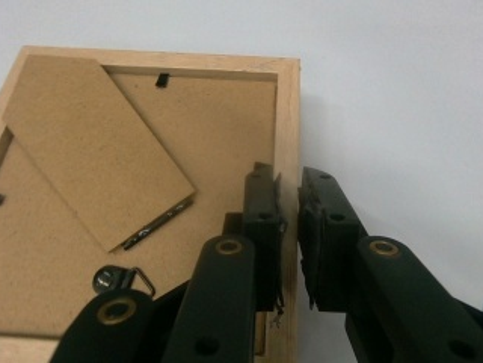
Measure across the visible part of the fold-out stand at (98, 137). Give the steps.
Physical size: about 3.4 cm
Edges: (47, 177), (135, 109)
Size in pixels = sqrt((135 - 47)^2 + (177 - 109)^2) = 111 px
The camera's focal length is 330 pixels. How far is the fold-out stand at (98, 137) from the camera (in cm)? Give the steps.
Depth = focal length * physical size / size in pixels = 330 * 3.4 / 111 = 10.1 cm
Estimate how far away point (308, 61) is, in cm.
17.5
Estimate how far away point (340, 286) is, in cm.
7.4
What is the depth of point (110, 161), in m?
0.100
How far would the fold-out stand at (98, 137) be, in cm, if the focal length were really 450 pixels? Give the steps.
Depth = focal length * physical size / size in pixels = 450 * 3.4 / 111 = 13.8 cm
